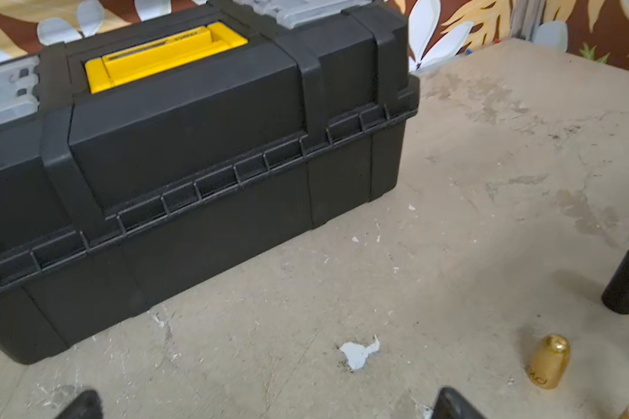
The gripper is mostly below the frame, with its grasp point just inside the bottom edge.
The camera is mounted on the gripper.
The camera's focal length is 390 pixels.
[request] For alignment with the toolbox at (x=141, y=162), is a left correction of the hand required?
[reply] yes
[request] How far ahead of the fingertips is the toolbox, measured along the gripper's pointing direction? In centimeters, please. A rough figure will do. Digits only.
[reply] 19
